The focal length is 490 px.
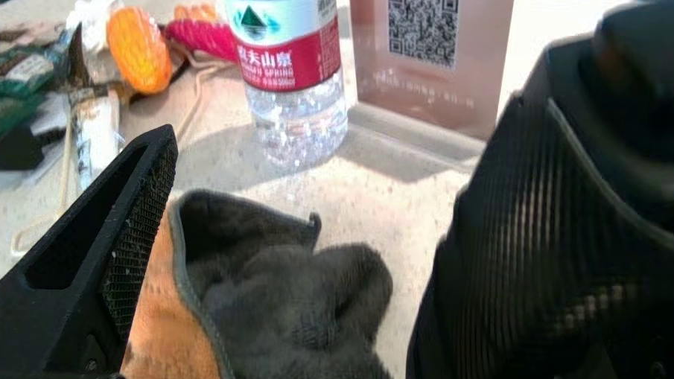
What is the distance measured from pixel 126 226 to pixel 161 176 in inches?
0.92

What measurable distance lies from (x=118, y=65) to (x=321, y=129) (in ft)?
0.67

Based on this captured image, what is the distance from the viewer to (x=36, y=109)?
385mm

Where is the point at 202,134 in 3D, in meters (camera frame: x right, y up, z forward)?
(-0.100, 0.041, 0.353)

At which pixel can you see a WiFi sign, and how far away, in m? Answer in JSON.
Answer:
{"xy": [436, 4], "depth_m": 0.264}

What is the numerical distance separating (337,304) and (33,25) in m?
0.49

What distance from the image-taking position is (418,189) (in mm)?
295

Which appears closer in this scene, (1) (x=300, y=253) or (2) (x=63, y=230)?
(2) (x=63, y=230)

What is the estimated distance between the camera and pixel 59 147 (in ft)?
1.17

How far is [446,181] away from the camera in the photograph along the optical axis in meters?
0.30

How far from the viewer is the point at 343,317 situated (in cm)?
22.1

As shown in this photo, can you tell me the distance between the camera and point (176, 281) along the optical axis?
182 mm

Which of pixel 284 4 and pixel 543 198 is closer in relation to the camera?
pixel 543 198

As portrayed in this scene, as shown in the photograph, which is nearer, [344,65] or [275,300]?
[275,300]

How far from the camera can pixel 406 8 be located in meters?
0.28

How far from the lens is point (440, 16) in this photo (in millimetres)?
269

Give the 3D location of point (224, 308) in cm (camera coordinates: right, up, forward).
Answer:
(-4.9, -5.1, 20.9)

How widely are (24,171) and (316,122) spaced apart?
0.22 m
